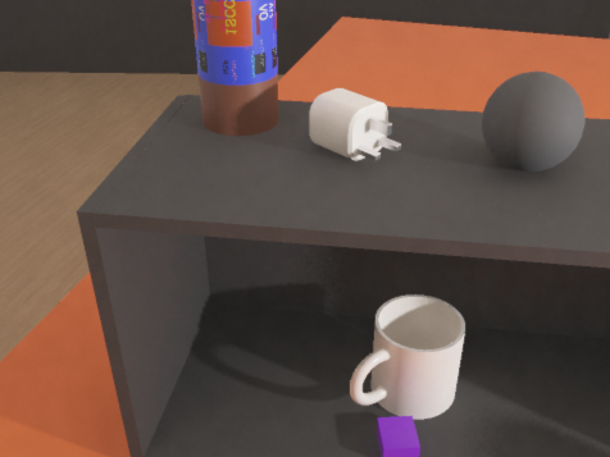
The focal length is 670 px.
1. Which one is farther, camera-wise: the block @ <397, 439> or the plug @ <350, 124>?
the block
2. Tell me the distance from the camera to the mug @ <412, 370>.
about 540 millimetres
3. Straight-line distance, the block @ <397, 439> to the ball @ <533, 120>?
about 268 millimetres
